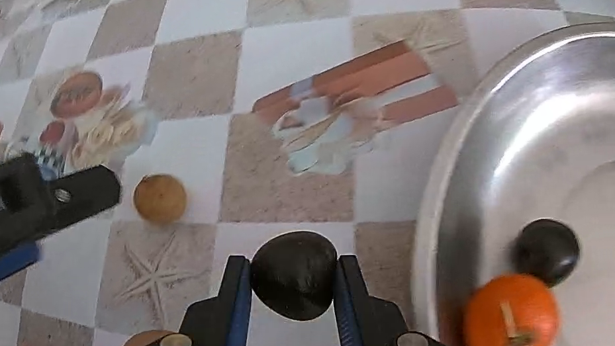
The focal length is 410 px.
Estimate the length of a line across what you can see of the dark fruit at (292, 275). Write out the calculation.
Real size ≈ 2.7 cm
Edges: (288, 318), (297, 230)
Size in pixels = √((297 - 288)² + (318 - 230)²) = 88 px
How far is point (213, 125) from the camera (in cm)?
22.0
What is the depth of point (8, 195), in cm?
9.2
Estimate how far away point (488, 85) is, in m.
0.15
